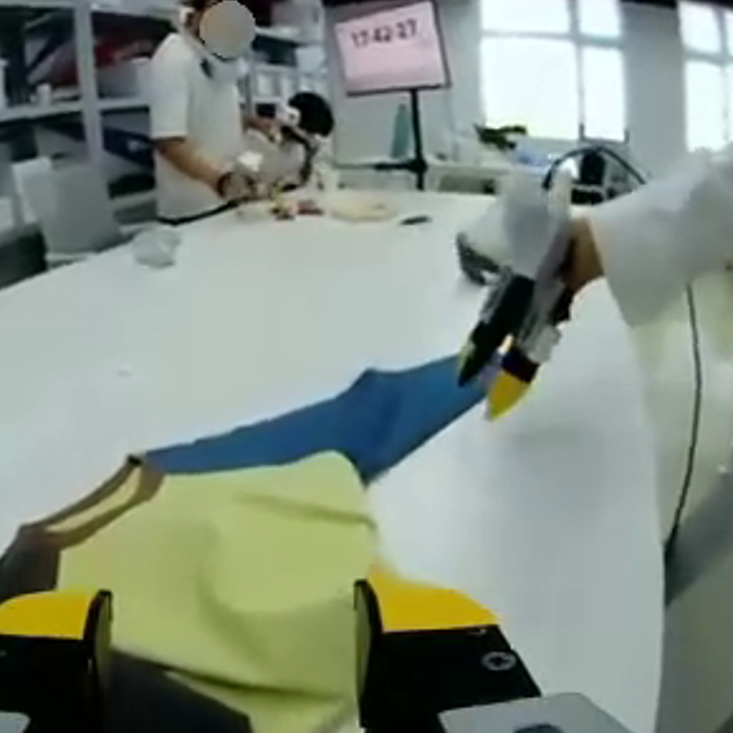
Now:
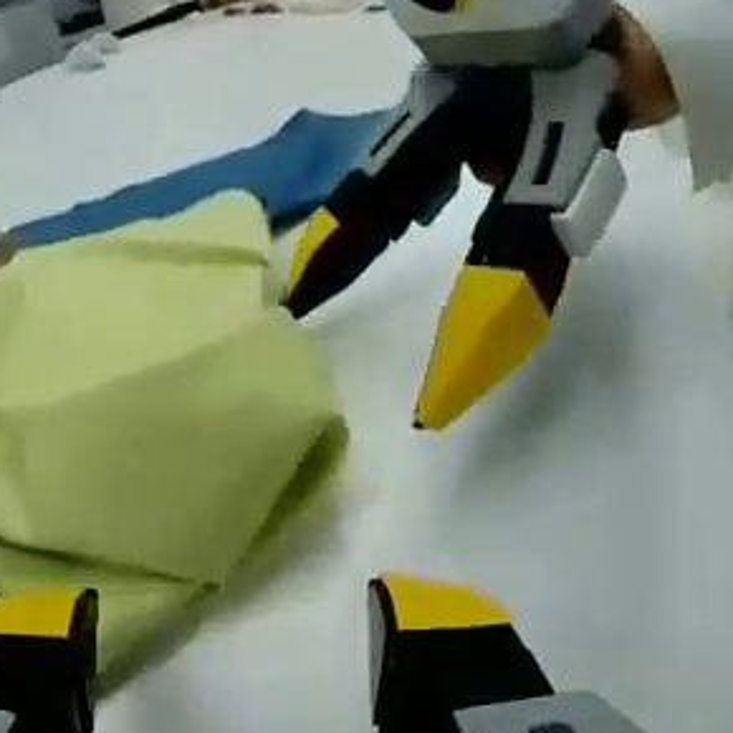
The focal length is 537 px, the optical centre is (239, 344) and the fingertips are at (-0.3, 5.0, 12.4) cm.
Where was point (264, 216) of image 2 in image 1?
[357, 472]
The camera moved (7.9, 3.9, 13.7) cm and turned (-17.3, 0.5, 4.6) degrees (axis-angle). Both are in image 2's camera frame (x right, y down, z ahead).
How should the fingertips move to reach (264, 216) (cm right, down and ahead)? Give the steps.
Same point in image 1: (357, 472)
Lens distortion: too large to triangulate
Estimated depth ~ 27.3 cm
Right of the camera ~ 1.3 cm
Down from the camera ~ -6.7 cm
Offset = (right, down, depth) - fingertips = (1.3, -6.7, 27.3) - (-0.3, 5.0, 12.4) = (1.6, -11.7, 14.9) cm
Would closing now pinch that exact spot? no
